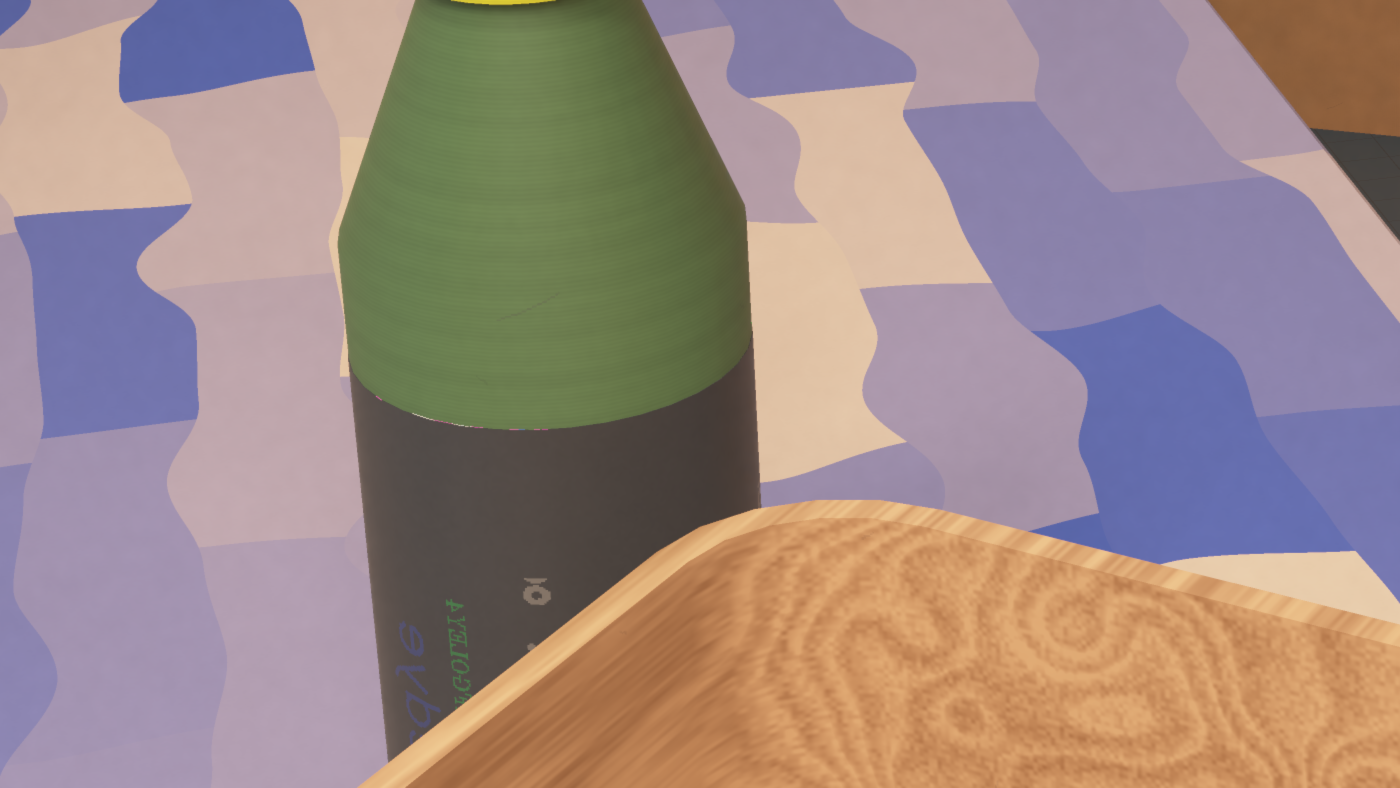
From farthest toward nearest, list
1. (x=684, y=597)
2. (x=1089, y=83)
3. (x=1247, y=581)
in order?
(x=1089, y=83) > (x=1247, y=581) > (x=684, y=597)

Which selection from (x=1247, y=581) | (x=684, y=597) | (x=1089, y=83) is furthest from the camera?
(x=1089, y=83)

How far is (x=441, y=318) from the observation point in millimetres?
471

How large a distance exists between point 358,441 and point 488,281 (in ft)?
0.128

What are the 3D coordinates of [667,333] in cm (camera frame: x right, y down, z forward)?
(-0.4, -0.7, 47.5)

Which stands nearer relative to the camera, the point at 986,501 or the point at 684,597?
the point at 684,597

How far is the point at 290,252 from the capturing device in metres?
0.755

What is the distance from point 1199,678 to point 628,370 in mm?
79

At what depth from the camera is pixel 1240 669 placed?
17.41 inches

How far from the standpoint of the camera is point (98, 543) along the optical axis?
0.653 m

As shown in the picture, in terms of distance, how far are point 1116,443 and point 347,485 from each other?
0.131 m

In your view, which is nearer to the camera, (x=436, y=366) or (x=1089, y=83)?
(x=436, y=366)

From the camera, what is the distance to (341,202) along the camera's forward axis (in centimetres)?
77.6

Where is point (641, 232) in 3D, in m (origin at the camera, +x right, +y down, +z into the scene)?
(-0.007, -0.019, 0.470)

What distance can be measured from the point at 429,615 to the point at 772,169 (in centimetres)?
30.0

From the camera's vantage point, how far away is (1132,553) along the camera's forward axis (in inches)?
24.92

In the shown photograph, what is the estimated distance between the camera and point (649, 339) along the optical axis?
1.553 feet

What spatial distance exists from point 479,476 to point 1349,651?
0.361 ft

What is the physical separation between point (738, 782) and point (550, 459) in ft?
0.148

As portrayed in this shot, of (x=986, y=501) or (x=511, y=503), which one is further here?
(x=986, y=501)

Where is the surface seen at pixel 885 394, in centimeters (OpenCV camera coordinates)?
(3.2, 0.0, 68.8)

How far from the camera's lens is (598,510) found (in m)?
0.480

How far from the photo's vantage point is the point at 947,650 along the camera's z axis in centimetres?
46.5
